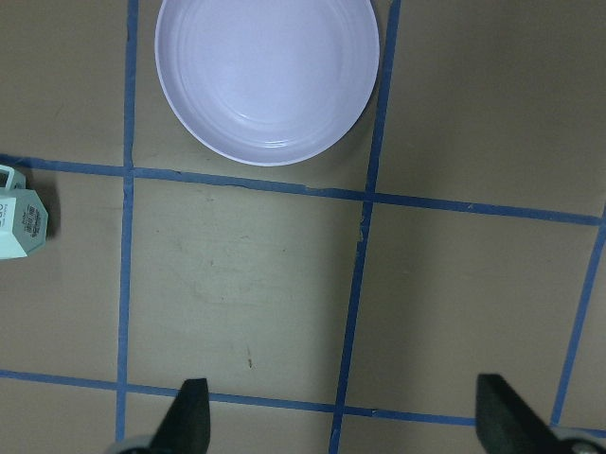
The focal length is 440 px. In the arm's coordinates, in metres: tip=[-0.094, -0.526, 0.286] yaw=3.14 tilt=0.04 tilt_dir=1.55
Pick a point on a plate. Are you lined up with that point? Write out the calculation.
Plate: at (268, 79)
Spot straight below the gripper: (319, 241)
Gap right in the picture ~ -0.046 m
Gap up in the picture ~ 0.159 m
Picture right, in the arm's axes = (cos(yaw), sin(yaw)) = (cos(3.14), sin(3.14)) = (-1.000, 0.002)
Picture up, in the arm's axes = (-sin(yaw), cos(yaw)) = (-0.002, -1.000)
Move = gap right * picture right + gap up * picture up = -0.046 * (-1.000, 0.002) + 0.159 * (-0.002, -1.000) = (0.046, -0.159) m
Goal = tip + move = (-0.094, -0.526) + (0.046, -0.159) = (-0.048, -0.685) m
Distance to move = sqrt(0.046**2 + (-0.159)**2) = 0.166 m
Lined up (within 0.02 m)? 0.166 >= 0.02, so no
